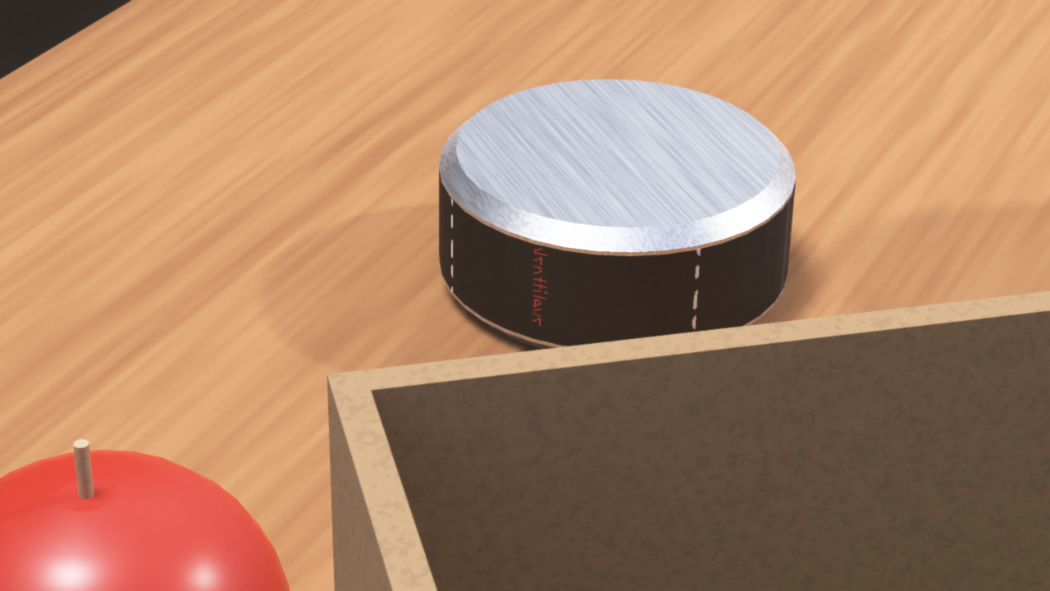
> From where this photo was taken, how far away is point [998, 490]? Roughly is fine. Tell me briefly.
Approximately 327 millimeters.
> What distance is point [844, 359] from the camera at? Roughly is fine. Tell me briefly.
Looks like 308 millimeters.
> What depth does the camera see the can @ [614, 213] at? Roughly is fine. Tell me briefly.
About 511 millimeters.
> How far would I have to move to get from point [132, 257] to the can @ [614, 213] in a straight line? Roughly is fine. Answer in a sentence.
They're about 128 millimeters apart.
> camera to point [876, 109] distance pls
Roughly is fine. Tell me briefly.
Estimated at 639 millimeters.
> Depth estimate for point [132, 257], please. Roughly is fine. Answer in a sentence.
I'd estimate 560 millimeters.
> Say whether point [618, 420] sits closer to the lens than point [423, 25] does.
Yes
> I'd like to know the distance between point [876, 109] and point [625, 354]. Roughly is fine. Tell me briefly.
Best guess: 354 millimeters.
